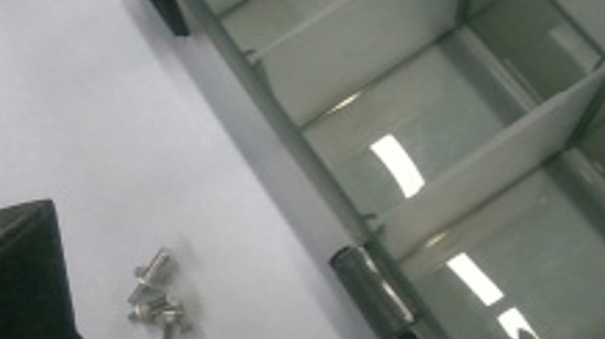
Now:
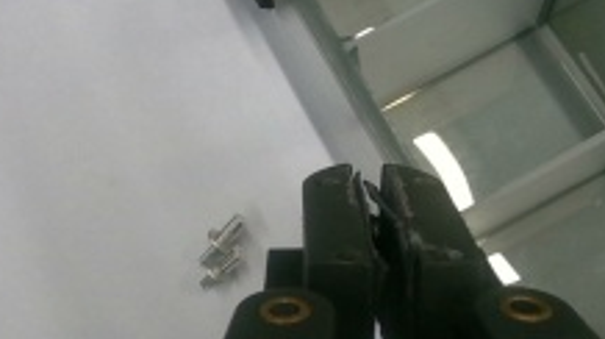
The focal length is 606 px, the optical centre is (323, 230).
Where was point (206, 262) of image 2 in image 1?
[135, 301]
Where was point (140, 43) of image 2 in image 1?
[57, 83]
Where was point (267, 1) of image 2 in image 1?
[181, 28]
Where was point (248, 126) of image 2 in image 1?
[172, 157]
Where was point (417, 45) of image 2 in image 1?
[330, 55]
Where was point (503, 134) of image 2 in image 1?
[433, 140]
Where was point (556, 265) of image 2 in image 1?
[500, 267]
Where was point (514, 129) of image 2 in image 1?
[444, 133]
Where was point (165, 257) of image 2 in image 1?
[93, 300]
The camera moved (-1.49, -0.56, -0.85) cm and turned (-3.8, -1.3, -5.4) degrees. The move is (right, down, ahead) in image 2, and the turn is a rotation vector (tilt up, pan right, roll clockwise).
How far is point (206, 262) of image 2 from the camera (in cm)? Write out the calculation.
Same point in image 1: (135, 301)
Lens distortion: small
Without the rotation = (135, 301) rotated by (3.8, 1.3, 5.4) degrees = (147, 243)
Parallax in x = 147 - 206 = -59 px
Pixels from centre = 147 - 323 = -176 px
Depth = (focal length × move right - pixels from centre × move ahead) / parallax = (606 × (-1.49) - (-176) × (-0.85)) / (-59) = (-902.94 - 149.6) / (-59) = -1052.54 / (-59) = 17.8 cm
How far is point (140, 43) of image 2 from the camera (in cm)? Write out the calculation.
Same point in image 1: (57, 83)
Lens distortion: small
Without the rotation = (57, 83) rotated by (3.8, 1.3, 5.4) degrees = (85, 17)
Parallax in x = 85 - 140 = -55 px
Pixels from centre = 85 - 323 = -238 px
Depth = (focal length × move right - pixels from centre × move ahead) / parallax = (606 × (-1.49) - (-238) × (-0.85)) / (-55) = (-902.94 - 202.3) / (-55) = -1105.24 / (-55) = 20.1 cm
